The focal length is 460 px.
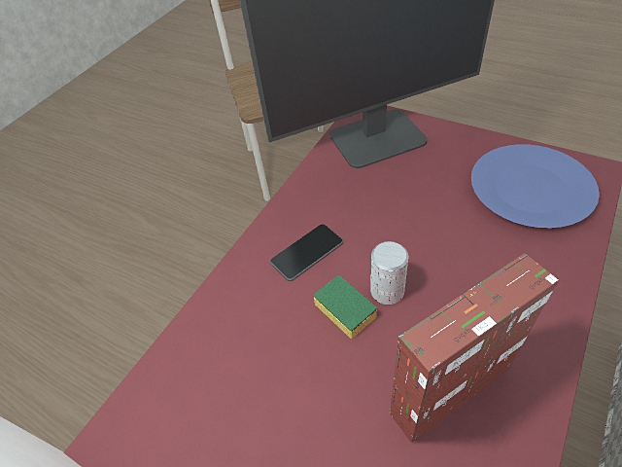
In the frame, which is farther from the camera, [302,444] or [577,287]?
[577,287]

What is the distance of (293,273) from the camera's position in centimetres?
95.9

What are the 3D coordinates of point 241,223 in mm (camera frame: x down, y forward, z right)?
(-45, 2057, -309)

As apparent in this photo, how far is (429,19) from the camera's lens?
102.4cm

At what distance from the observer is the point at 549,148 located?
1112 mm

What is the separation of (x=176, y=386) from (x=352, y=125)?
0.790m

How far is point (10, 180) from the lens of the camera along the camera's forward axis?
2397mm

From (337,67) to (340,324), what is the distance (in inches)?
21.99

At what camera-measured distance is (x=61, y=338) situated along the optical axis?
1.761 m

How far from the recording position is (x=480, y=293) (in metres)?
0.586

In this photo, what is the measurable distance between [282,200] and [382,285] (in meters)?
0.370

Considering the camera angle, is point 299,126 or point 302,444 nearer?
point 302,444

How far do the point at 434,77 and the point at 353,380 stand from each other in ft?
2.504

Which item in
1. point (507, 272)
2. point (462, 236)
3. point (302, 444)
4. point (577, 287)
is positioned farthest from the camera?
point (462, 236)

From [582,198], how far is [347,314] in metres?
0.595

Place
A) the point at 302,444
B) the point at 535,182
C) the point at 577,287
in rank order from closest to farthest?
the point at 302,444, the point at 577,287, the point at 535,182

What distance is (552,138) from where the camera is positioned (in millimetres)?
2228

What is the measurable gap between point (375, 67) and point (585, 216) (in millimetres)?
556

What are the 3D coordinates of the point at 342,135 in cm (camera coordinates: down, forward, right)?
(-26.0, 123.1, 8.4)

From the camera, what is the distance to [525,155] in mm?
1117

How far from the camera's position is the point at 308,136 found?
2.406 meters

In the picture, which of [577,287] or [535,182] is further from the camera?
[535,182]

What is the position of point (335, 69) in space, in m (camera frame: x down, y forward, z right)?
(-0.362, 1.023, 0.055)
